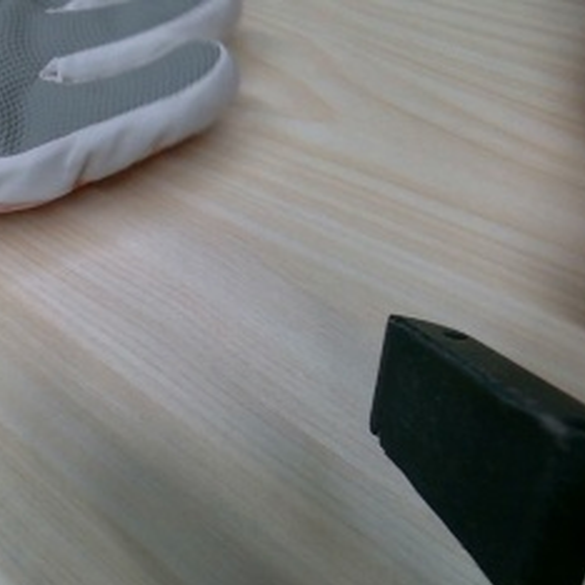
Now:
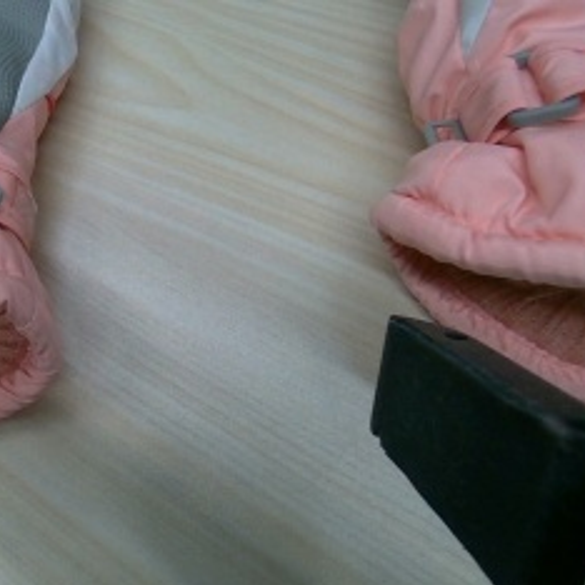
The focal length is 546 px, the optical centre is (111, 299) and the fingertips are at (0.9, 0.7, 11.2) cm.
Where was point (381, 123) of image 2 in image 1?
[571, 146]
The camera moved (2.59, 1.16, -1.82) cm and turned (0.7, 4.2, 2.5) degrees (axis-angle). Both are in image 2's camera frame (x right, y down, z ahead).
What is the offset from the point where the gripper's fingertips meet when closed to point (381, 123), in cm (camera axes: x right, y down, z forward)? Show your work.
In image 1: (571, 146)
Lens distortion: small
Without the rotation = (571, 146) rotated by (-0.7, -4.2, -2.5) degrees = (499, 144)
Parallax in x = 499 - 381 = 118 px
Pixels from centre = 499 - 111 = 388 px
Depth = (focal length * move right - pixels from centre * move ahead) / parallax = (546 * 2.59 - 388 * (-1.82)) / 118 = (1414.14 - (-706.16)) / 118 = 2120.3 / 118 = 18.0 cm
Right of the camera = (x - centre x) * depth / focal length = (381 - 111) * 18.0 / 546 = 8.9 cm
Down from the camera = (y - centre y) * depth / focal length = (123 - 299) * 18.0 / 546 = -5.8 cm
Offset = (right, down, depth) - fingertips = (8.9, -5.8, 18.0) - (0.9, 0.7, 11.2) = (8.0, -6.5, 6.8) cm
If I closed now, would that point be between the fingertips? no
